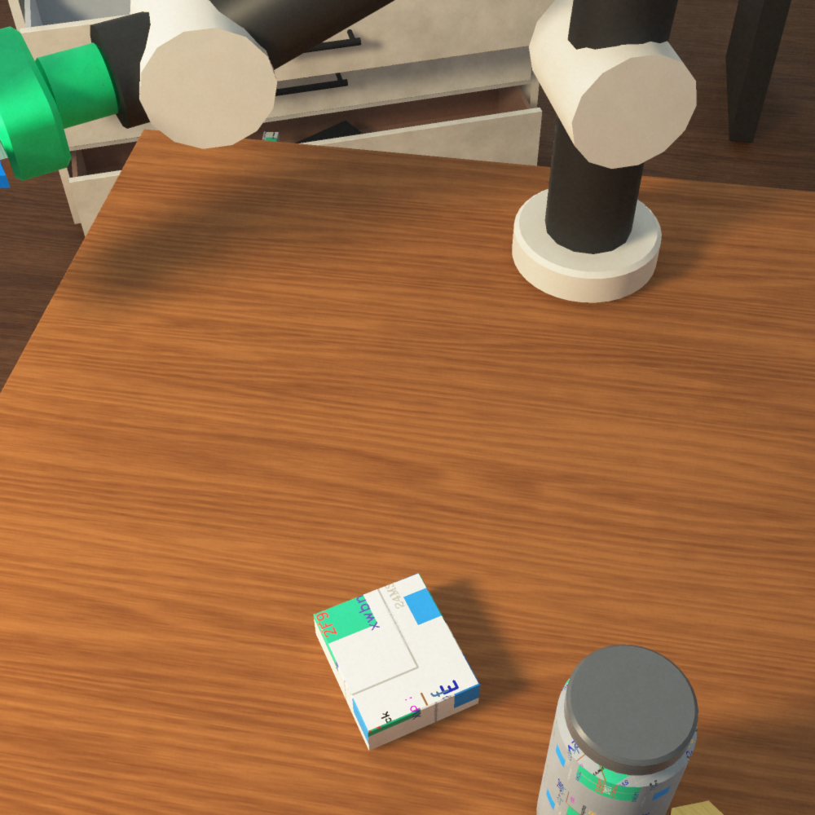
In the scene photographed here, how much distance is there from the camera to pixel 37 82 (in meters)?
0.745

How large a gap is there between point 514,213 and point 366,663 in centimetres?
48.7

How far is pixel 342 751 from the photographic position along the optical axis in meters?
0.683

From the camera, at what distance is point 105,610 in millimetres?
750

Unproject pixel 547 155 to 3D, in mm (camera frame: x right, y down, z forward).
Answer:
(261, -470, 2073)

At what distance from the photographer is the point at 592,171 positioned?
87.0cm

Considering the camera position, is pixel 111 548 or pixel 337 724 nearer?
pixel 337 724

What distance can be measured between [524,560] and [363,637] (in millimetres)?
135

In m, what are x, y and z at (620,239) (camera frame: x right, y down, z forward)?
(0.178, -0.141, 0.931)

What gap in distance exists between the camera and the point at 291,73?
5.502 feet

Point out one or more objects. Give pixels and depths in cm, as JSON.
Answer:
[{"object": "box", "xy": [396, 660], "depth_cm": 69.4}]

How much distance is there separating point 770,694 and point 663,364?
289 mm

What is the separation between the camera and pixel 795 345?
909mm

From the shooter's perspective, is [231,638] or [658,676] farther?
[231,638]

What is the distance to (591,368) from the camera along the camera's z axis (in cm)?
89.3

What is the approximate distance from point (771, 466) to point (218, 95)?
48.5 centimetres

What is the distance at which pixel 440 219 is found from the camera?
101.7 centimetres

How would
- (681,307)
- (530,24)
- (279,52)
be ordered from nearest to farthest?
(279,52) < (681,307) < (530,24)
